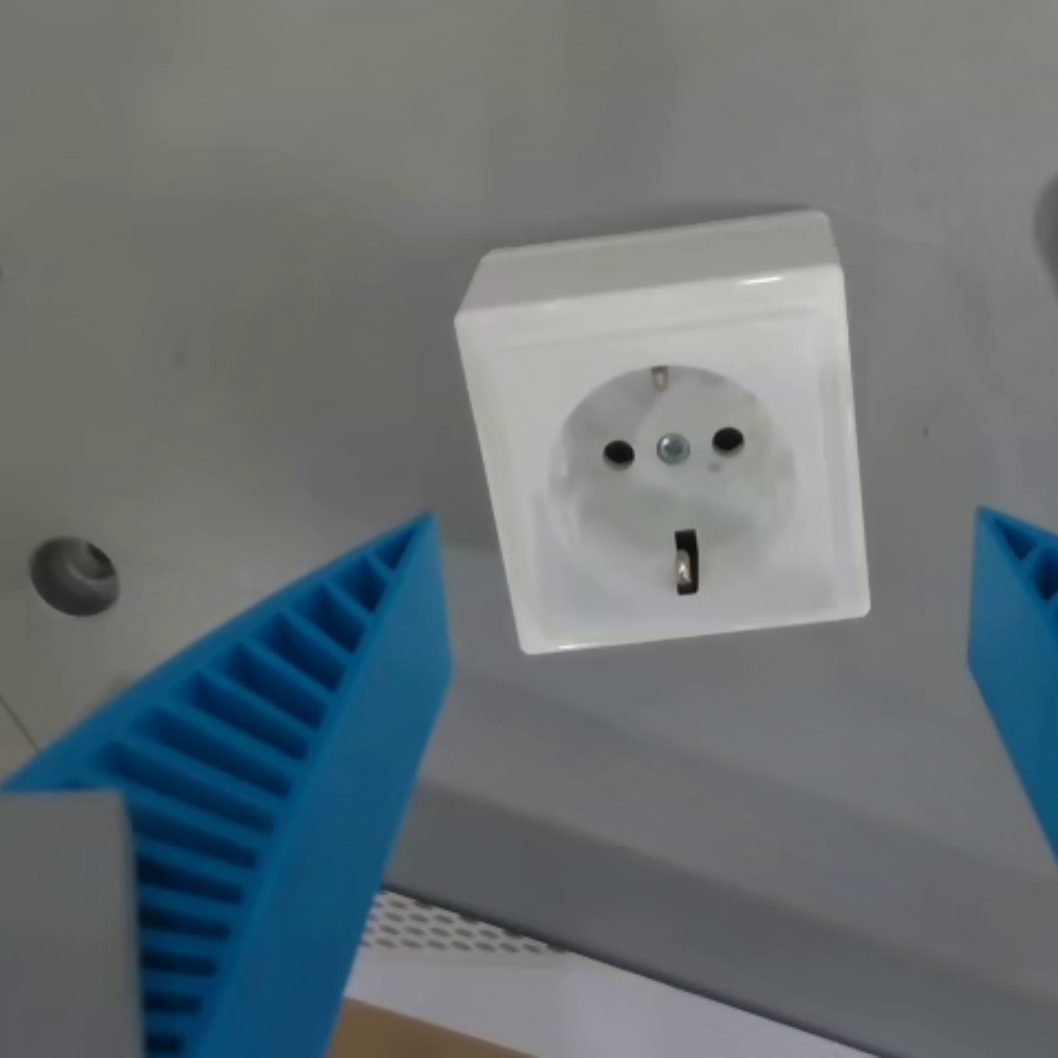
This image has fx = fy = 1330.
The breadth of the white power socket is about 5.9 centimetres.
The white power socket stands 5.0 centimetres high.
